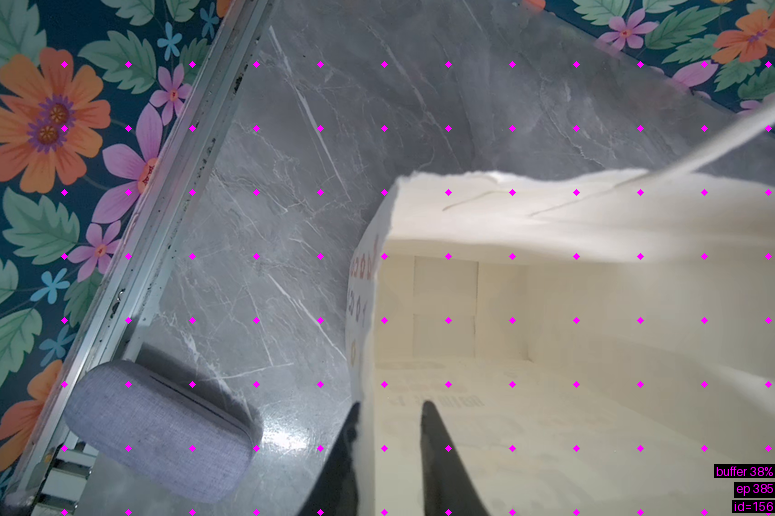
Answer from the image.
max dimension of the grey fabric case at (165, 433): 15.7 cm.
